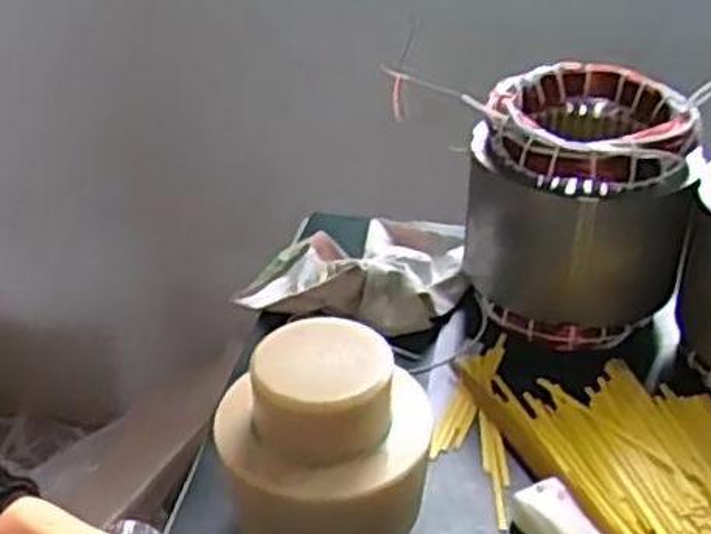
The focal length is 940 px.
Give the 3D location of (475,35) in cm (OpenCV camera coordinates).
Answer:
(19.1, -36.9, 149.0)

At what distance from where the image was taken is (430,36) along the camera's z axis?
58.62 inches

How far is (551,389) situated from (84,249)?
3.166 feet

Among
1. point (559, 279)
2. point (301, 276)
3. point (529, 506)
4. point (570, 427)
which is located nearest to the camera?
point (529, 506)

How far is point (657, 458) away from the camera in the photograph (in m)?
0.579

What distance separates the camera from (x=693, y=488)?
1.821ft

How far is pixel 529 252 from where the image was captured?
663 mm

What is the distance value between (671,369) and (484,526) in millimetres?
223

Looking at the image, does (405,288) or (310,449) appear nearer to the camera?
(310,449)

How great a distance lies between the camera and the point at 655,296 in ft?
2.158

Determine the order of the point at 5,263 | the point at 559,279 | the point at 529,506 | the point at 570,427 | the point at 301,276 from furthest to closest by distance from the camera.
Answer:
the point at 5,263
the point at 301,276
the point at 559,279
the point at 570,427
the point at 529,506

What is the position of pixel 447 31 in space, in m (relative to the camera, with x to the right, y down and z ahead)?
(0.145, -0.372, 1.484)

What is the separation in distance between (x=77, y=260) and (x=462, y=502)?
3.328ft

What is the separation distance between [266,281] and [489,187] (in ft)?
0.680

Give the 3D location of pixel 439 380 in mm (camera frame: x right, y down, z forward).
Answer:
(58, 79, 654)

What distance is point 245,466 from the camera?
0.466m

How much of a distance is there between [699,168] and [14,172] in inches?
41.51

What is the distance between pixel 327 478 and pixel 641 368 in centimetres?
32.9

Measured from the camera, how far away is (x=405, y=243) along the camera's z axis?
2.553ft

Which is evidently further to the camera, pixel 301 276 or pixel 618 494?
pixel 301 276

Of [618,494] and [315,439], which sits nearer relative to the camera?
[315,439]

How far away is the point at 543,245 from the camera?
0.653m

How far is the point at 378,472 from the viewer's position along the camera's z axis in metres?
0.466
